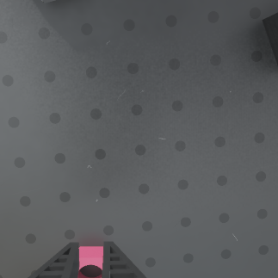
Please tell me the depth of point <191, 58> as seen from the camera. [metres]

0.178

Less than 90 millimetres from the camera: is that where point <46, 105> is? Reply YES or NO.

NO

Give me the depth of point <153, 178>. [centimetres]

18.6

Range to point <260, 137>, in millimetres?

189

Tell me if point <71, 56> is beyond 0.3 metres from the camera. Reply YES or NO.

NO

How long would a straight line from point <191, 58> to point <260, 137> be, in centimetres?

6.4

